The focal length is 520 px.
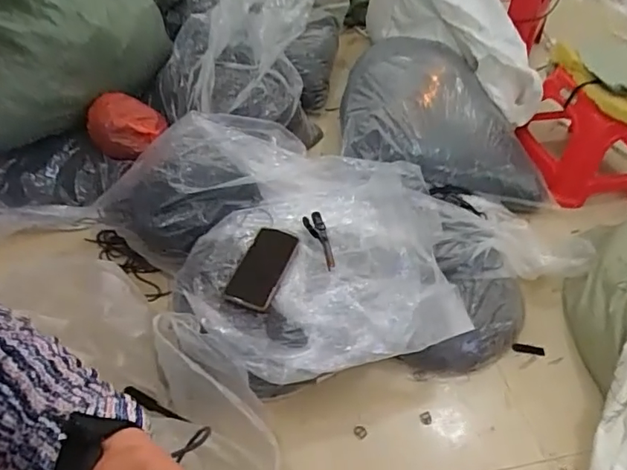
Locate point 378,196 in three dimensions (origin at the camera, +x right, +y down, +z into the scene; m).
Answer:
(0.131, -0.077, 1.038)

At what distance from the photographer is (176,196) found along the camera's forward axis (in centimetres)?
98.9

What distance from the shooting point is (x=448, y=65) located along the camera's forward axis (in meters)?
1.462

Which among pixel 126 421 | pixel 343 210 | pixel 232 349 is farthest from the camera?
pixel 343 210

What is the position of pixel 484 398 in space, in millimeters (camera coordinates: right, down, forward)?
(311, 298, 934)

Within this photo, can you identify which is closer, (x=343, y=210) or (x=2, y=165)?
(x=343, y=210)

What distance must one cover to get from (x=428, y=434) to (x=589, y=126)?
872mm

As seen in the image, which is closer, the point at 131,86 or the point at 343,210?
the point at 343,210

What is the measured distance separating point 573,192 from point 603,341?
0.472 meters

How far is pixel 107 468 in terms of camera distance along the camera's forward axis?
0.282m

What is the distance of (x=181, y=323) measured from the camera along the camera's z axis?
809mm

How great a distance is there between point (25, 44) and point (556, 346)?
126.3cm

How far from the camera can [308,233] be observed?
0.924m

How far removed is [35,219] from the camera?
1128 millimetres

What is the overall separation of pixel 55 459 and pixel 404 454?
27.07 inches

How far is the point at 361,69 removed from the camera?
153.4 centimetres

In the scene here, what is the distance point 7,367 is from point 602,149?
4.334 ft

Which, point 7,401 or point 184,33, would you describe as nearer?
point 7,401

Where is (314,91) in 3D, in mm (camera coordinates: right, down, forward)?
(2, -408, 1461)

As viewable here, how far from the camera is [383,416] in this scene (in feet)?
2.944

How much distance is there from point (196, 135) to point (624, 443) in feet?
3.062

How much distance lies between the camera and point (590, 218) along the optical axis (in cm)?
131.6

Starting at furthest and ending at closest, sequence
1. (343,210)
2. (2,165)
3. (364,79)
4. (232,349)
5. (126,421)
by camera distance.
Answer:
(364,79) → (2,165) → (343,210) → (232,349) → (126,421)
